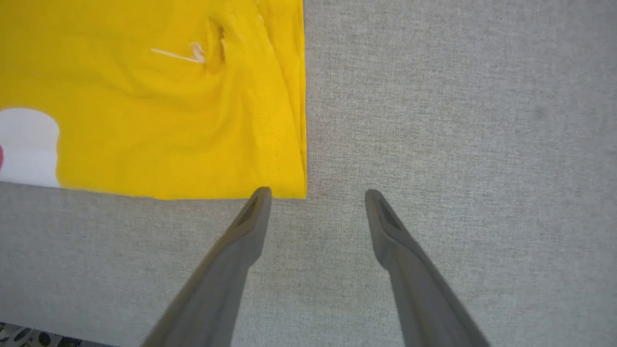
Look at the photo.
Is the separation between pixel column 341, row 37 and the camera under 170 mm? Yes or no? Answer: Yes.
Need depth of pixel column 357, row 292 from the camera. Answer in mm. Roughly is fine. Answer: 140 mm.
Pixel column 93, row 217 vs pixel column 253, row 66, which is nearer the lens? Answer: Pixel column 253, row 66.
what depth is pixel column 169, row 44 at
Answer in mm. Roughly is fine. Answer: 125 mm.
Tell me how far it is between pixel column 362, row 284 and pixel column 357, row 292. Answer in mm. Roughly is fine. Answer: 6 mm.
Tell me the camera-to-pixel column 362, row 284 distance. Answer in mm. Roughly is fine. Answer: 139 mm.
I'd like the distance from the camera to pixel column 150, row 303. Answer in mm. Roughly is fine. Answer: 148 mm.
